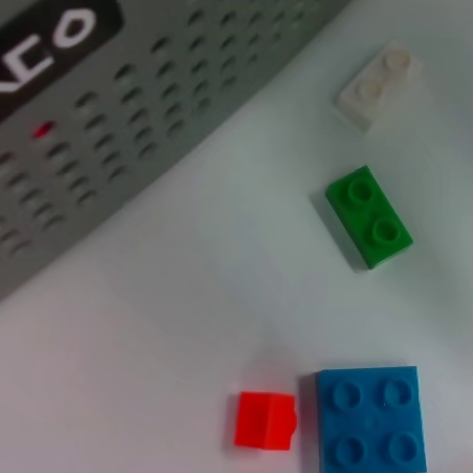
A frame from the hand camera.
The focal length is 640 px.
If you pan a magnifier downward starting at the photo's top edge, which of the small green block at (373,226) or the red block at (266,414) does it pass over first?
The small green block.
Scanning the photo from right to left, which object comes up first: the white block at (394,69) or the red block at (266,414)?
The white block.
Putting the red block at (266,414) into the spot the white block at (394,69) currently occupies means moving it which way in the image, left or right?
Right.
